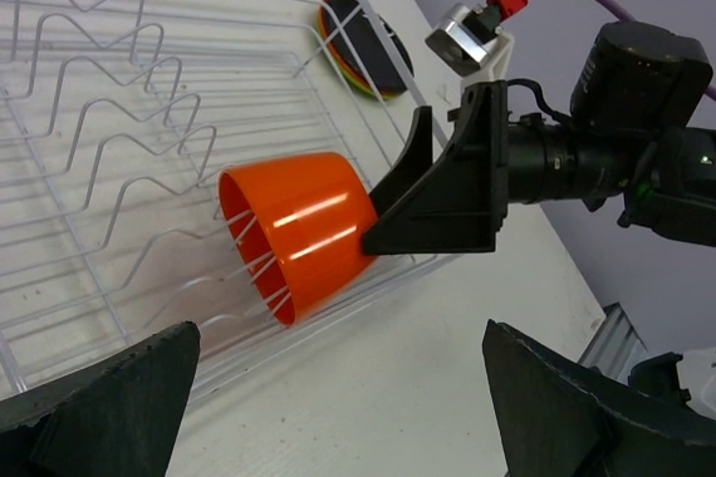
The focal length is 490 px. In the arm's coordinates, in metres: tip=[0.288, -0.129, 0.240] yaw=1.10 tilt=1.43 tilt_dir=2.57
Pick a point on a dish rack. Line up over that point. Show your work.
Dish rack: pixel (98, 227)
Spot straight below the gripper: (128, 469)
Gap right in the picture: about -0.061 m
Gap up in the picture: about 0.159 m
Picture right, in the arm's axes = (cos(yaw), sin(yaw)) = (cos(1.10), sin(1.10)) = (0.454, 0.891)
Picture up, in the arm's axes = (-sin(yaw), cos(yaw)) = (-0.891, 0.454)
Move = gap right * picture right + gap up * picture up = -0.061 * (0.454, 0.891) + 0.159 * (-0.891, 0.454) = (-0.169, 0.018) m
Goal = tip + move = (0.288, -0.129) + (-0.169, 0.018) = (0.119, -0.111) m
Length of the move = sqrt((-0.169)^2 + 0.018^2) = 0.170 m
Lined up already (within 0.02 m)? 0.170 >= 0.02, so no
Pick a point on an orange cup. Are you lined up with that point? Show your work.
Orange cup: pixel (310, 206)
Spot straight below the gripper: (128, 469)
Gap right in the picture: about 0.039 m
Gap up in the picture: about 0.135 m
Picture right, in the arm's axes = (cos(yaw), sin(yaw)) = (cos(1.10), sin(1.10)) = (0.454, 0.891)
Picture up, in the arm's axes = (-sin(yaw), cos(yaw)) = (-0.891, 0.454)
Move = gap right * picture right + gap up * picture up = 0.039 * (0.454, 0.891) + 0.135 * (-0.891, 0.454) = (-0.103, 0.096) m
Goal = tip + move = (0.288, -0.129) + (-0.103, 0.096) = (0.185, -0.033) m
Length of the move = sqrt((-0.103)^2 + 0.096^2) = 0.141 m
Lined up (within 0.02 m)? 0.141 >= 0.02, so no
